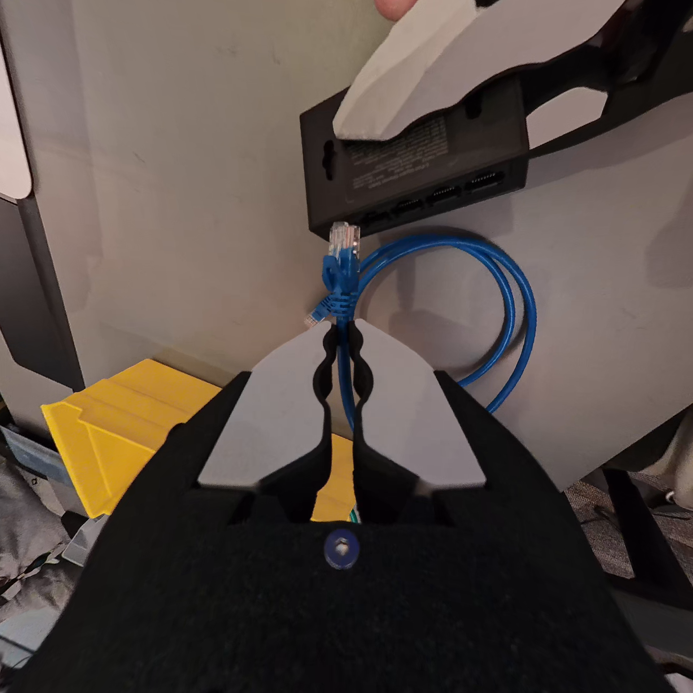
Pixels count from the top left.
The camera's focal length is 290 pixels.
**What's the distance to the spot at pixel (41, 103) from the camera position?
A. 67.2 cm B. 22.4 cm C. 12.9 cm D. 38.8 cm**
B

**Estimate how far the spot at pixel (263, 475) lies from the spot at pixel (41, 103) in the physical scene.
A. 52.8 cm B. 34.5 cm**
B

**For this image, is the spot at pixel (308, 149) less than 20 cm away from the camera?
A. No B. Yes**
B

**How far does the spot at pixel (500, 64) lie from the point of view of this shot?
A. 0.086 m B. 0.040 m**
A

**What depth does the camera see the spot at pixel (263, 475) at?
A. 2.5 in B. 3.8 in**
A

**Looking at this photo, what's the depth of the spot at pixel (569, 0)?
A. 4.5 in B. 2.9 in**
B

